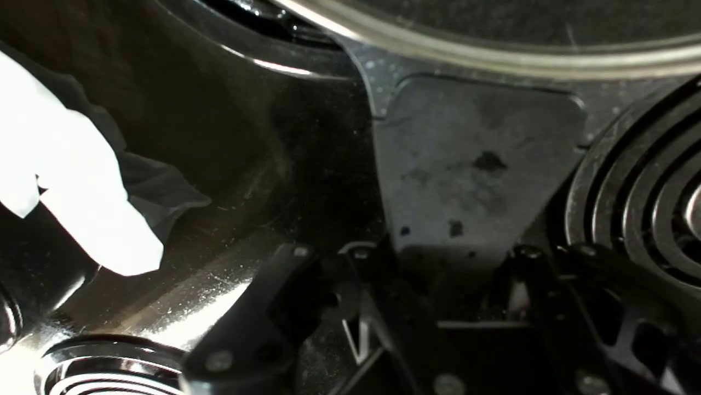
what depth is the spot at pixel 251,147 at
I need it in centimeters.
20.1 centimeters

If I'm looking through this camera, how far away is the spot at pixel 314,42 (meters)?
0.170 meters

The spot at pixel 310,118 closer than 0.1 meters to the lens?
no

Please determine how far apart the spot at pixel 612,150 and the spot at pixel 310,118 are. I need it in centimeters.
13.0 centimeters

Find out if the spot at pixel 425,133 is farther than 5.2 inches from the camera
no

